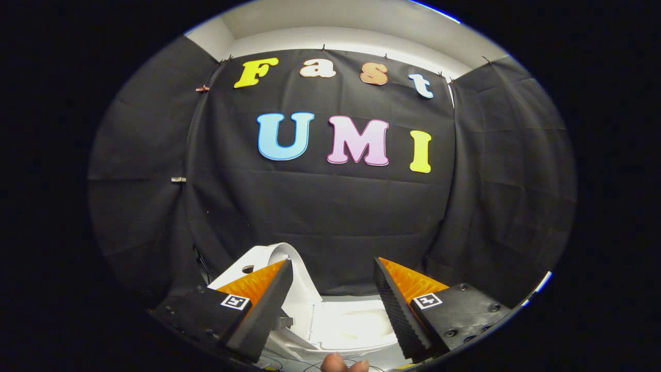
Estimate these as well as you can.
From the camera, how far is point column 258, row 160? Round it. 85 cm from the camera.
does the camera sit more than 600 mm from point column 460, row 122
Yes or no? yes
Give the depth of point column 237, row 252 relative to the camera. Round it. Depth: 93 cm.
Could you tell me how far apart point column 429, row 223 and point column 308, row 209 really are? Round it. Roughly 82 cm.
